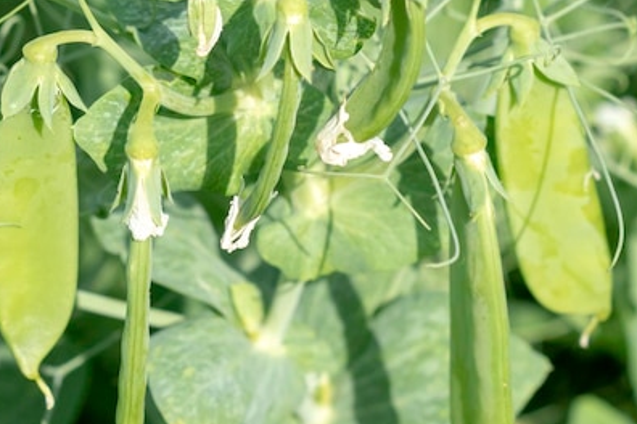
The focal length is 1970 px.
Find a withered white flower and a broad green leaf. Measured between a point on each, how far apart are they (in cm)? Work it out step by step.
Withered white flower: pixel (145, 198), depth ≈ 28.4 cm
Broad green leaf: pixel (377, 410), depth ≈ 37.3 cm
Difference in the image plane ≈ 6.0 cm
Depth difference = 37.3 - 28.4 = 8.9 cm
Distance = sqrt(difference in the image plane^2 + depth difference^2) = sqrt(6.0^2 + 8.9^2) = 10.7 cm
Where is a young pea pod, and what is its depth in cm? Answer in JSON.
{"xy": [481, 349], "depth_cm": 29.3}
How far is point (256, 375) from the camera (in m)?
0.354
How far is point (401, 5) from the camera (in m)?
0.277
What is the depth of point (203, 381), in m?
0.345
